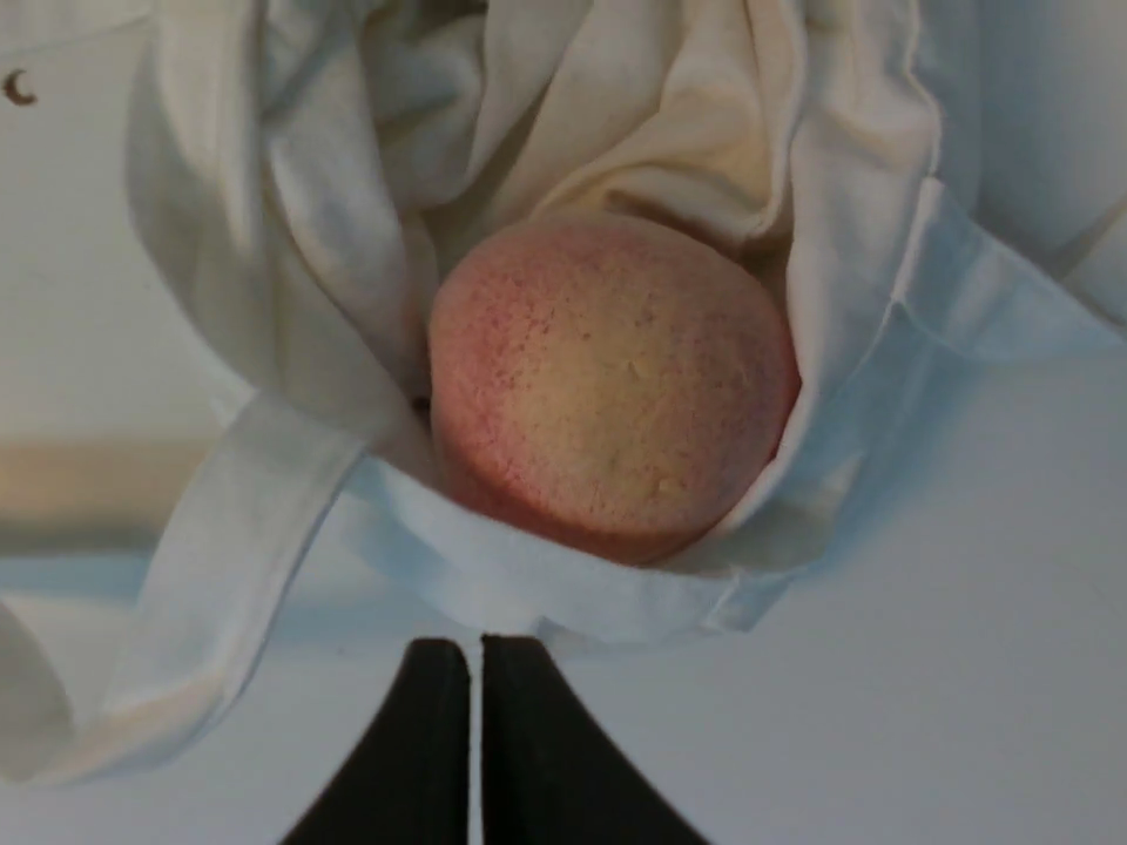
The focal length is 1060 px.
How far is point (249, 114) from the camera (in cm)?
22.6
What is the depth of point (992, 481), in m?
0.28
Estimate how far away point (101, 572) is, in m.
0.28
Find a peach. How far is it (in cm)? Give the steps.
Position in the image: (608, 386)
Edge pixels: (432, 320), (779, 444)
Span in pixels = √((779 − 432)² + (444 − 320)²) = 368 px
True span ≈ 7.6 cm
Depth = focal length × true span / span in pixels = 1060 × 7.6 / 368 = 21.9 cm
